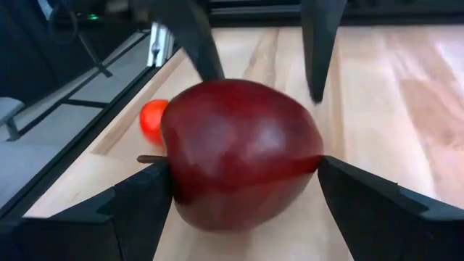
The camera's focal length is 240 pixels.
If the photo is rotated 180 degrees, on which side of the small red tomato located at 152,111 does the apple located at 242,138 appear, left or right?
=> left
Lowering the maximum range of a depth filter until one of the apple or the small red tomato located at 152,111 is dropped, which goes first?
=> the small red tomato
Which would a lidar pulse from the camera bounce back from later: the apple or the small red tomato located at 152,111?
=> the small red tomato
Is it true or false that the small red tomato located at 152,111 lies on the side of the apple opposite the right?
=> true
